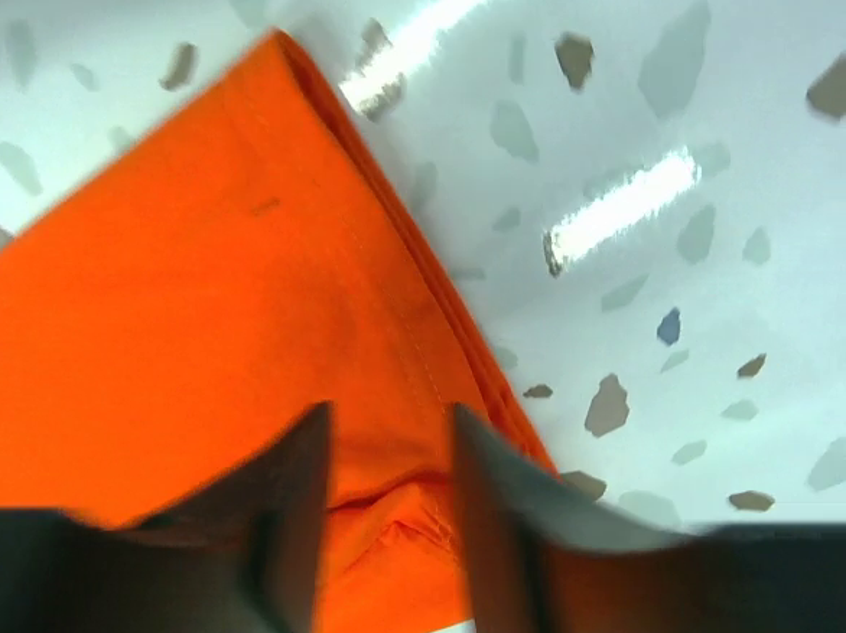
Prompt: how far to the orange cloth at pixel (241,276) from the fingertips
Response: approximately 65 millimeters

